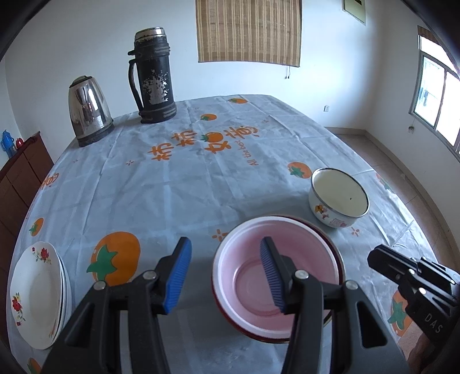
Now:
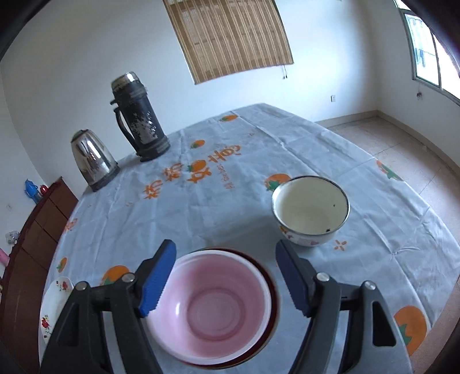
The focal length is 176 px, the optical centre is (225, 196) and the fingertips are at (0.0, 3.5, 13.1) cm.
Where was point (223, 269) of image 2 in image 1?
[284, 238]
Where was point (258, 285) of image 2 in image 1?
[324, 253]
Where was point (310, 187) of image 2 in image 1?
[336, 179]
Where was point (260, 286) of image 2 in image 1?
[327, 253]
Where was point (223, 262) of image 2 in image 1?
[287, 230]
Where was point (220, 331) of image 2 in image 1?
[268, 307]
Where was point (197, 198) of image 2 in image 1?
[219, 168]
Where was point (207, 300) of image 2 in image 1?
[256, 272]
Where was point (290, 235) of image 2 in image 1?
[326, 215]
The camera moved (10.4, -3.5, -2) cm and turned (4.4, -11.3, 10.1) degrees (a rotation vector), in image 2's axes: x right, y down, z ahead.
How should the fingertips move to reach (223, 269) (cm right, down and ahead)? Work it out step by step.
Match in image 1: (284, 238)
Lens distortion: small
With the camera's turn undone = (284, 238) rotated by (-4.4, 11.3, -10.1) degrees = (336, 242)
Shift in x = 336 - 223 = 113 px
Pixels from centre = 336 - 225 = 111 px
Depth = (focal length * move right - pixels from centre * move ahead) / shift = (176 * 10.4 - 111 * (-2)) / 113 = (1830.4 - (-222)) / 113 = 2052.4 / 113 = 18.2 cm
Right of the camera ~ -0.2 cm
Down from the camera ~ 8.0 cm
Offset = (right, down, depth) - fingertips = (-0.2, 8.0, 18.2) - (0.0, 3.5, 13.1) = (-0.2, 4.5, 5.1) cm
If I closed now, would that point be between the fingertips? no
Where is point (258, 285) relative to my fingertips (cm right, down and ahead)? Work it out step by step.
Match in image 1: (324, 253)
Lens distortion: too large to triangulate
Depth ~ 14.1 cm
Right of the camera ~ 3.0 cm
Down from the camera ~ 7.9 cm
Offset = (right, down, depth) - fingertips = (3.0, 7.9, 14.1) - (0.0, 3.5, 13.1) = (3.0, 4.4, 1.0) cm
If I closed now, would that point be between the fingertips? no
